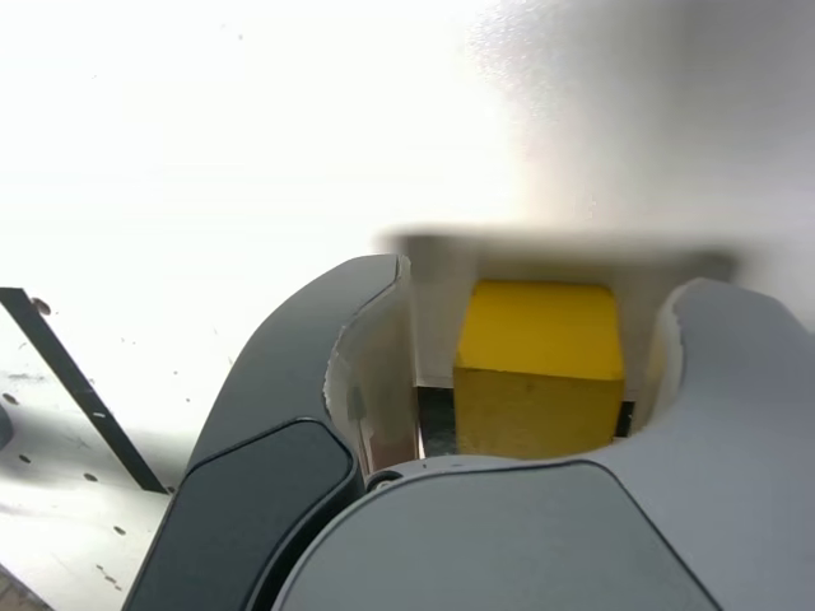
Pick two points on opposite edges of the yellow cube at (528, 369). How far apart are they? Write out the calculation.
Actual size ~ 4.0 cm
Opposite edges: (453, 369), (622, 369)
Size in pixels = 622 - 453 = 169 px
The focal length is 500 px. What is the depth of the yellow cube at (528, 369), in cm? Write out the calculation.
Distance from the camera = focal length * actual size / size in pixels = 500 * 4.0 / 169 = 11.8 cm
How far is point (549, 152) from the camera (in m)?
0.13
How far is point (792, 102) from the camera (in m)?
0.11
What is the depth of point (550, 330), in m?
0.13
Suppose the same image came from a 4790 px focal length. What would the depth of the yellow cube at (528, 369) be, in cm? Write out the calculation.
Distance from the camera = focal length * actual size / size in pixels = 4790 * 4.0 / 169 = 113.4 cm
